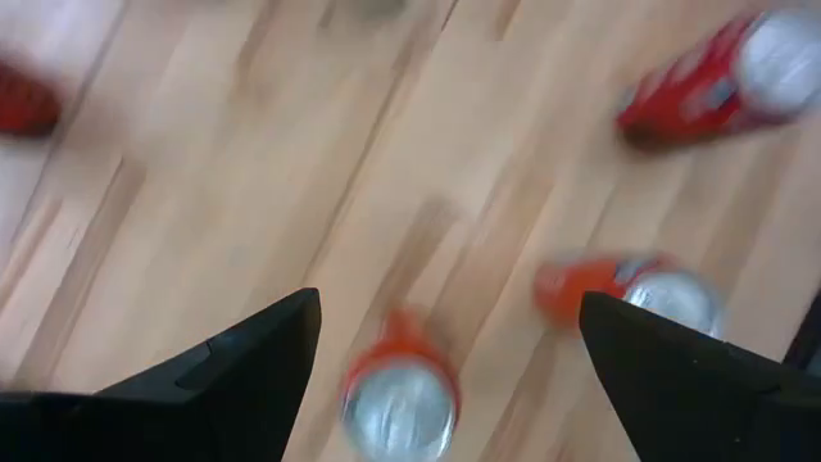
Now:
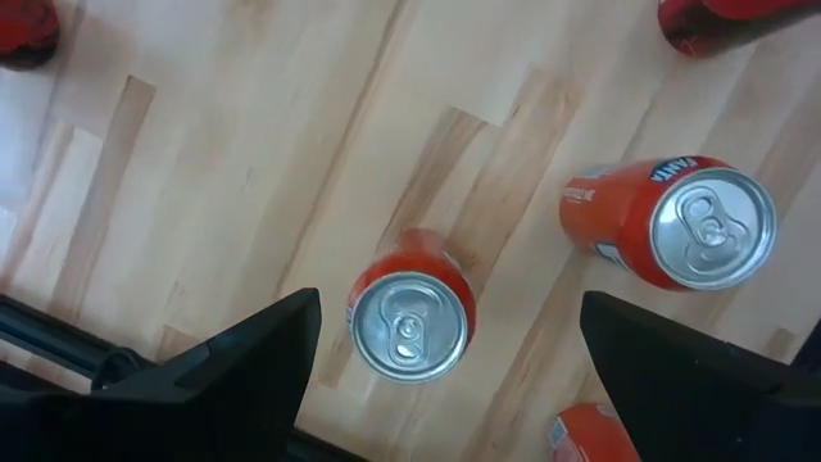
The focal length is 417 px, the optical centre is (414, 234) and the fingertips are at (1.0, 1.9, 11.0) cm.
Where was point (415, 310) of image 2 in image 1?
[405, 398]
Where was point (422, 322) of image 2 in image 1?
[412, 410]
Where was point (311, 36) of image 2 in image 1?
[308, 122]
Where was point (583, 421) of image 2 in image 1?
out of view
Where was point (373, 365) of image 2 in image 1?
[365, 452]
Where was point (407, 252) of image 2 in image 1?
[395, 338]
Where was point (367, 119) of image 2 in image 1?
[357, 201]
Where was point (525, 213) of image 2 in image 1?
[501, 294]
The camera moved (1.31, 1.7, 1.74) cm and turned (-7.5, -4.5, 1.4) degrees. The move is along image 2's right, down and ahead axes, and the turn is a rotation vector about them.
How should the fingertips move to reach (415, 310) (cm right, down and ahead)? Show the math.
Same point in image 1: (405, 398)
Lens distortion: small
With the camera's turn undone = (405, 398) rotated by (7.5, 4.5, -1.4) degrees = (441, 338)
Shift in y = 338 - 310 = 28 px
Pixels from centre = 338 - 234 = 104 px
Depth = (focal length * move down - pixels from centre * move ahead) / shift = (417 * 1.7 - 104 * 1.74) / 28 = (708.9 - 180.96) / 28 = 527.94 / 28 = 18.9 cm
Right of the camera = (x - centre x) * depth / focal length = (415 - 414) * 18.9 / 417 = 0.0 cm
Down from the camera = (y - centre y) * depth / focal length = (310 - 234) * 18.9 / 417 = 3.4 cm
From the fingertips = (right, down, depth) - fingertips = (0.0, 3.4, 18.9) - (1.0, 1.9, 11.0) = (-1.0, 1.5, 7.9) cm
Between the fingers? no
